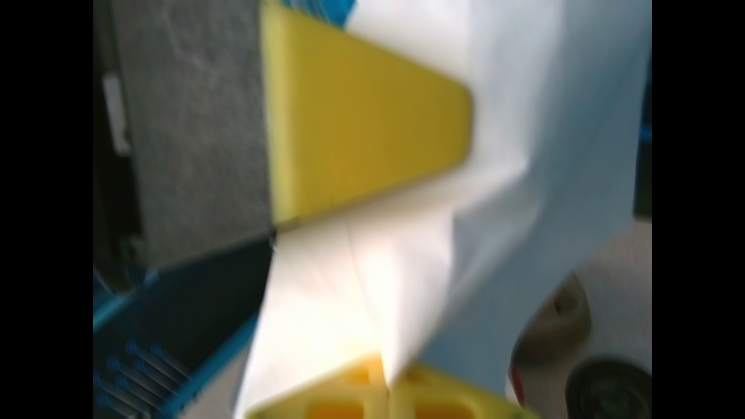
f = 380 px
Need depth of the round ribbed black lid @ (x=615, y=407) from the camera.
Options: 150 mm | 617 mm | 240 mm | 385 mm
385 mm
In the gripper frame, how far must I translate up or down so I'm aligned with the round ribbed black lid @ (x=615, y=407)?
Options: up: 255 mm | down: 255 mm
down: 255 mm
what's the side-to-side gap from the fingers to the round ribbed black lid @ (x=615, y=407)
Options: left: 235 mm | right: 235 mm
right: 235 mm
